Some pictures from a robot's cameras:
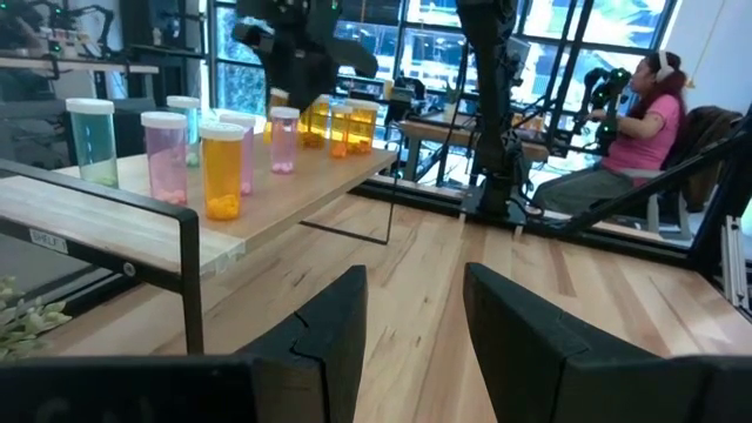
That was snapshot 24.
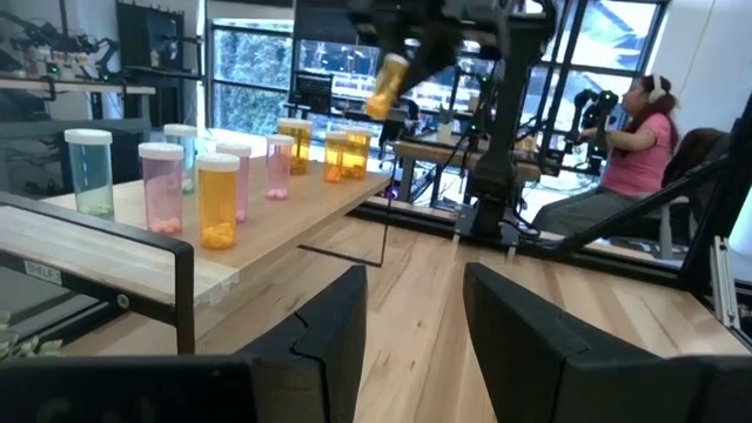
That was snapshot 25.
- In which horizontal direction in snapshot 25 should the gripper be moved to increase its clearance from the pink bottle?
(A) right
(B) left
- A
